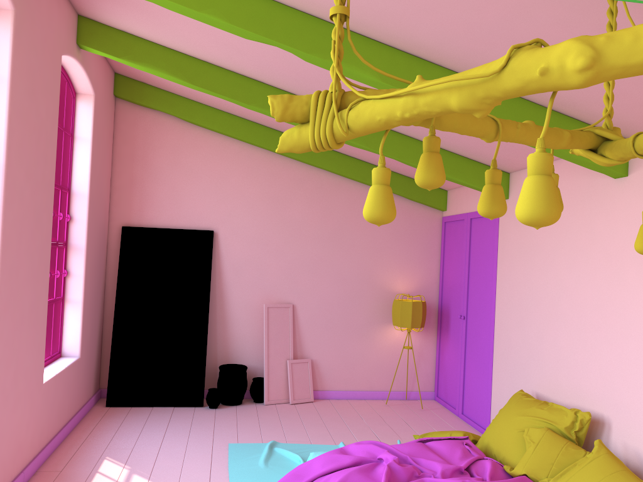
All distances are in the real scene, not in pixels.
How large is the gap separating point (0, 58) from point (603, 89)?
4035 millimetres

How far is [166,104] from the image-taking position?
23.4 ft

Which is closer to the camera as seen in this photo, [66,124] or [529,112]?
[529,112]

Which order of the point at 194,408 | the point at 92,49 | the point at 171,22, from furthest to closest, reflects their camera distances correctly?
1. the point at 194,408
2. the point at 92,49
3. the point at 171,22

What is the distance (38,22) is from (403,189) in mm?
4794

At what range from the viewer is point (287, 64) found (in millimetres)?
4910

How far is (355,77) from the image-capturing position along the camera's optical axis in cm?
398

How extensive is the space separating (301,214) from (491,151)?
2.86 metres

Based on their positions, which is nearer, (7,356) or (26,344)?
(7,356)

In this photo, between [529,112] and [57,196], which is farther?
[57,196]

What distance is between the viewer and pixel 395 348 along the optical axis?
773 cm

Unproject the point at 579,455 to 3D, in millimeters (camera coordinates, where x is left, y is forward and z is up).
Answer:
(-1881, 4064, -1523)

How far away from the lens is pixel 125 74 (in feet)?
22.9

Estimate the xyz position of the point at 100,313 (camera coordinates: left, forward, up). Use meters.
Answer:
(2.75, 6.94, -0.82)

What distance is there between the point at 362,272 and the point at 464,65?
13.6 feet

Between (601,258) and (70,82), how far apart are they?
5.41 meters

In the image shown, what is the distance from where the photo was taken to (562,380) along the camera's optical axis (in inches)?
193

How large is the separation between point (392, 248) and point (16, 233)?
4.89 meters

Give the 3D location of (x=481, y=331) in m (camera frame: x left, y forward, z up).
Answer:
(-1.88, 6.54, -0.98)

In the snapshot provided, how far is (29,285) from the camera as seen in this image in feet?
14.4

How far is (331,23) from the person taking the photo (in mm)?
3855

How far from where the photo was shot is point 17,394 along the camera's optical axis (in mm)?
4257

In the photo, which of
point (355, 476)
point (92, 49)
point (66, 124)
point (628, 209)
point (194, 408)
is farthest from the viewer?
point (194, 408)
